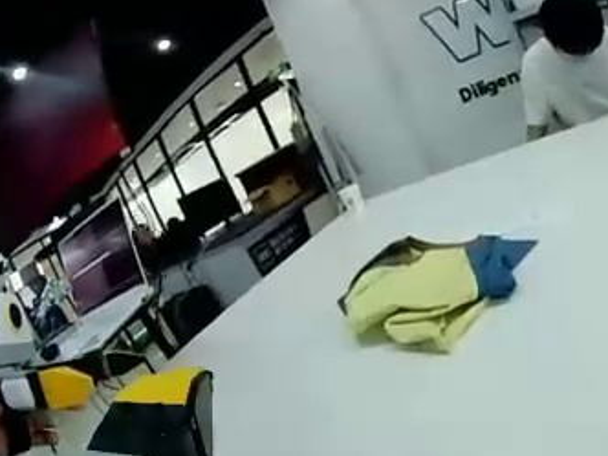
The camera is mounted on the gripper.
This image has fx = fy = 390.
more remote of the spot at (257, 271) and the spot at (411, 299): the spot at (257, 271)
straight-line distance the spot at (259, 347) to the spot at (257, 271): 1.93m
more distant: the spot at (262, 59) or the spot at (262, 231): the spot at (262, 59)
